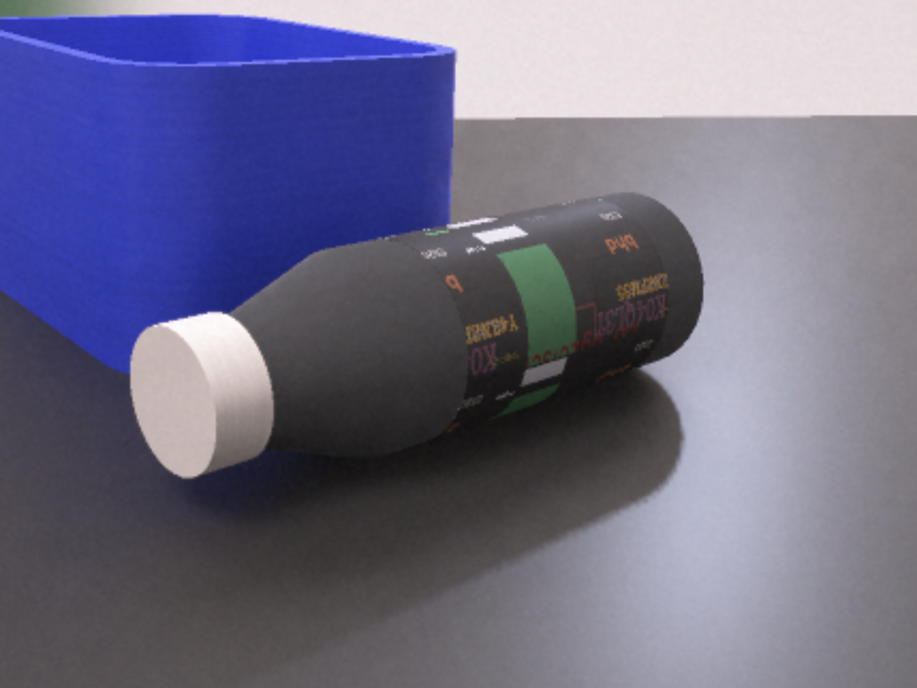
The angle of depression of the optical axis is 19 deg.
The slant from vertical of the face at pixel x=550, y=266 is 44 deg.
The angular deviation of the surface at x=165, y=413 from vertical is 0 deg.
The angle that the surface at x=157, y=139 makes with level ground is 90 deg.
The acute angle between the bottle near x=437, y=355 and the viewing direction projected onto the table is 44 deg.
